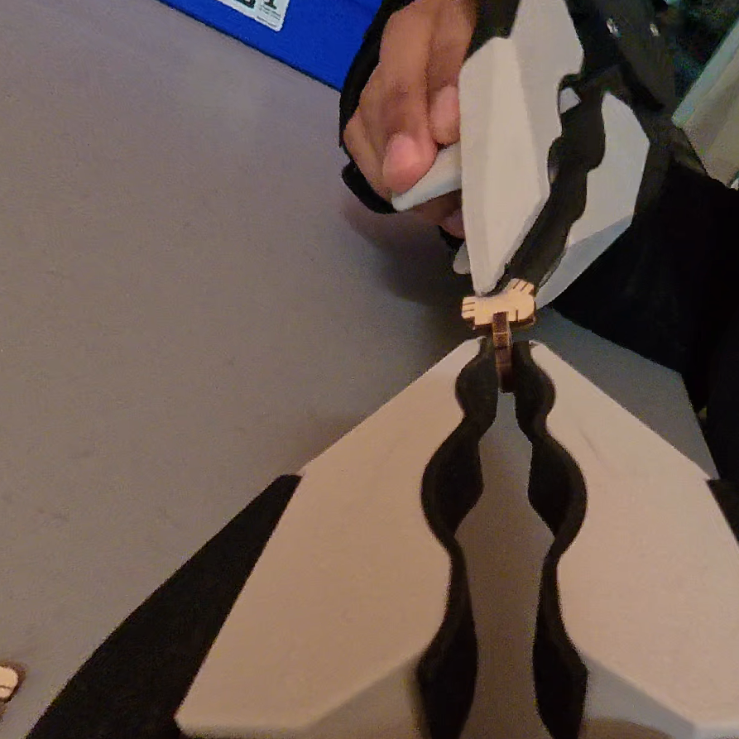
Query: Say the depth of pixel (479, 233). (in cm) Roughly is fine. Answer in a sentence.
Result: From where the picture was taken, pixel (479, 233) is about 15 centimeters away.
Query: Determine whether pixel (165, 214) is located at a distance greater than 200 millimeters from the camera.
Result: Yep
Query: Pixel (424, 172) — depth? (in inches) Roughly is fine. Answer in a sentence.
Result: The distance from the camera to pixel (424, 172) is 8 inches.
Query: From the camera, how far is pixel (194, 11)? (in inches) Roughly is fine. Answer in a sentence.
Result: In camera coordinates, pixel (194, 11) has a depth of 16 inches.
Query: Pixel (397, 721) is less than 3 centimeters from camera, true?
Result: Nope
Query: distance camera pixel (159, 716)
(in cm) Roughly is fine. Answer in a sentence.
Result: From where the picture was taken, pixel (159, 716) is about 7 centimeters away.
